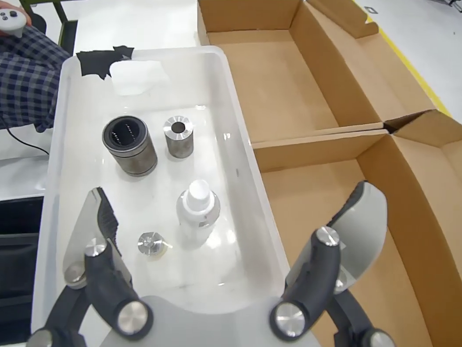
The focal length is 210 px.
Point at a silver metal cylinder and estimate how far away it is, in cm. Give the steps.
Location: (125, 136)
Opposite edges: (114, 119), (151, 171)
Apparent size = √((151 - 114)² + (171 - 119)²) = 64 px
Actual size ≈ 7.9 cm
Depth = focal length × actual size / apparent size = 210 × 7.9 / 64 = 25.9 cm
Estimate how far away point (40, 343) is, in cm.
6.3
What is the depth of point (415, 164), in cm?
26.6
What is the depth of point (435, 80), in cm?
153.3
